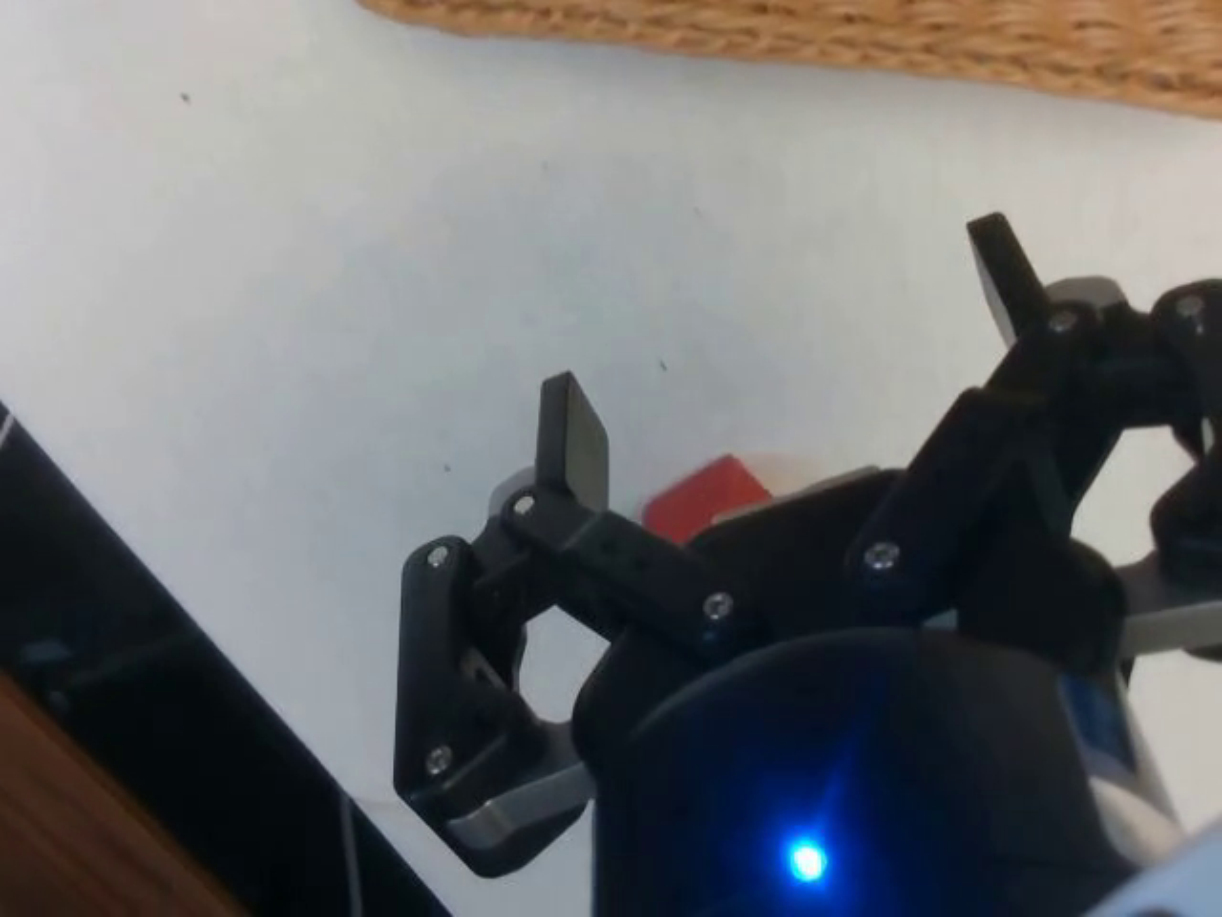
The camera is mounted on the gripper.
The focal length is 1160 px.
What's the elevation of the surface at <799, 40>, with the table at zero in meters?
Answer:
Its height is 0.066 m.
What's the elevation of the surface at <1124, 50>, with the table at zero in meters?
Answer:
It's 0.056 m up.
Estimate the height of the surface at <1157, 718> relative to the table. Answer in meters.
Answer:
It's 0.000 m up.
